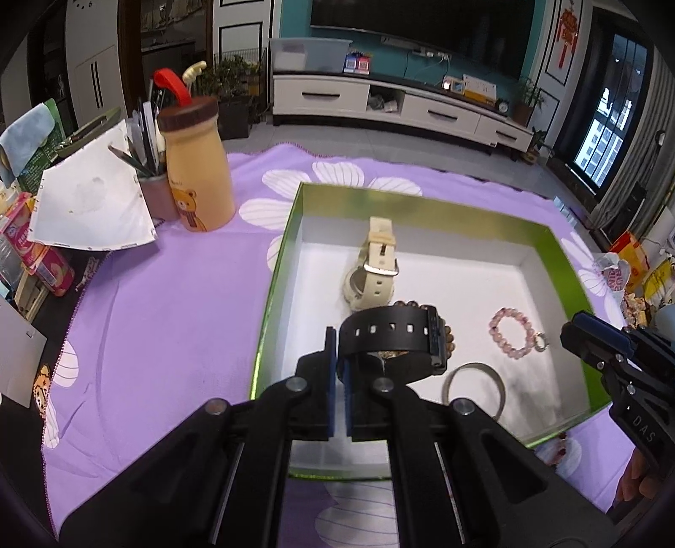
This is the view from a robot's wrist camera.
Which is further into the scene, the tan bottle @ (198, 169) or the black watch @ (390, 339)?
tan bottle

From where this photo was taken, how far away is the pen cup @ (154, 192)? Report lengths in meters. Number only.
0.228

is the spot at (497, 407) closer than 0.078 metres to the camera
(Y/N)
N

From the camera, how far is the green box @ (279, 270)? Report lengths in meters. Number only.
0.150

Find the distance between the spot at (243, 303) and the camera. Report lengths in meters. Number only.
0.211

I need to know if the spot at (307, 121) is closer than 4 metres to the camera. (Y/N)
Y

